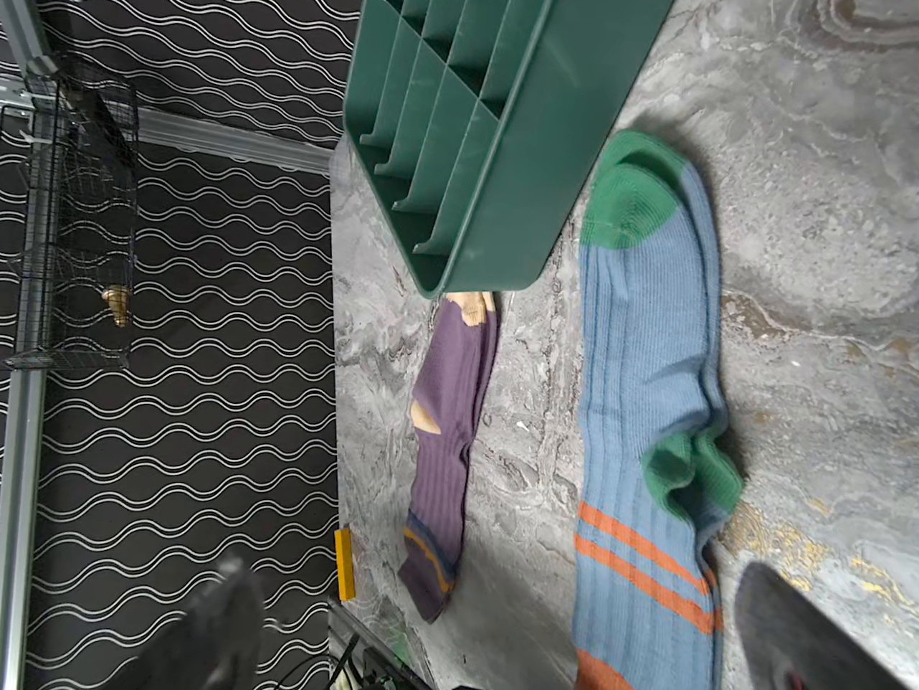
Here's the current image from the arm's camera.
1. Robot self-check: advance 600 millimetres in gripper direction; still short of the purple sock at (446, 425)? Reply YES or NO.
NO
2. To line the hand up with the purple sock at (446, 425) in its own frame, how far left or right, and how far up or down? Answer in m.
left: 0.050 metres / down: 0.200 metres
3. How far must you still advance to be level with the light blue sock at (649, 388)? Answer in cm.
16.0 centimetres
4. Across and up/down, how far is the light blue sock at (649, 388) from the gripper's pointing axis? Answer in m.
right: 0.082 metres / down: 0.062 metres
